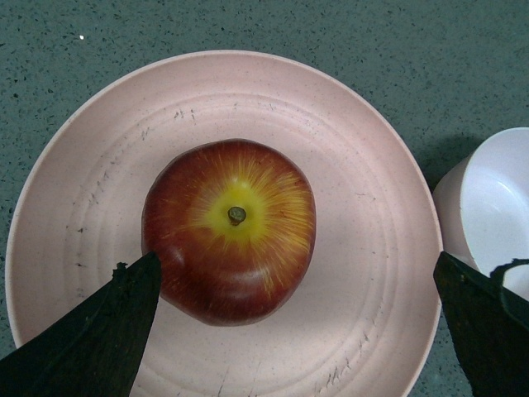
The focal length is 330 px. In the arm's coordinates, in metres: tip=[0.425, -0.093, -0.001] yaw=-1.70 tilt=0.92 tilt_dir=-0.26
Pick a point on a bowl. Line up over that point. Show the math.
Bowl: at (482, 198)
Where the gripper would land: (281, 274)
Gap right in the picture ≈ 0.165 m
Gap up in the picture ≈ 0.074 m
Picture right, in the arm's axes = (cos(yaw), sin(yaw)) = (cos(-1.70), sin(-1.70)) = (-0.129, -0.992)
Picture up, in the arm's axes = (-sin(yaw), cos(yaw)) = (0.992, -0.129)
Move = gap right × picture right + gap up × picture up = 0.165 × (-0.129, -0.992) + 0.074 × (0.992, -0.129) = (0.052, -0.173) m
Goal = tip + move = (0.425, -0.093) + (0.052, -0.173) = (0.477, -0.266) m
Length of the move = √(0.052² + (-0.173)²) = 0.181 m
Lined up before moving (within 0.02 m)? 0.181 ≥ 0.02, so no
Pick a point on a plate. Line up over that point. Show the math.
Plate: at (353, 332)
Where the gripper would land: (281, 274)
Gap right in the picture ≈ 0.062 m
Gap up in the picture ≈ -0.018 m
Picture right, in the arm's axes = (cos(yaw), sin(yaw)) = (cos(-1.70), sin(-1.70)) = (-0.129, -0.992)
Picture up, in the arm's axes = (-sin(yaw), cos(yaw)) = (0.992, -0.129)
Move = gap right × picture right + gap up × picture up = 0.062 × (-0.129, -0.992) + (-0.018) × (0.992, -0.129) = (-0.026, -0.059) m
Goal = tip + move = (0.425, -0.093) + (-0.026, -0.059) = (0.399, -0.152) m
Length of the move = √((-0.026)² + (-0.059)²) = 0.064 m
Lined up before moving (within 0.02 m)? 0.064 ≥ 0.02, so no
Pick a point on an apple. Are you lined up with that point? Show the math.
Apple: at (228, 219)
Where the gripper would land: (281, 274)
Gap right in the picture ≈ -0.021 m
Gap up in the picture ≈ 0.019 m
Picture right, in the arm's axes = (cos(yaw), sin(yaw)) = (cos(-1.70), sin(-1.70)) = (-0.129, -0.992)
Picture up, in the arm's axes = (-sin(yaw), cos(yaw)) = (0.992, -0.129)
Move = gap right × picture right + gap up × picture up = -0.021 × (-0.129, -0.992) + 0.019 × (0.992, -0.129) = (0.022, 0.018) m
Goal = tip + move = (0.425, -0.093) + (0.022, 0.018) = (0.447, -0.075) m
Length of the move = √(0.022² + 0.018²) = 0.028 m
Lined up (within 0.02 m)? 0.028 ≥ 0.02, so no
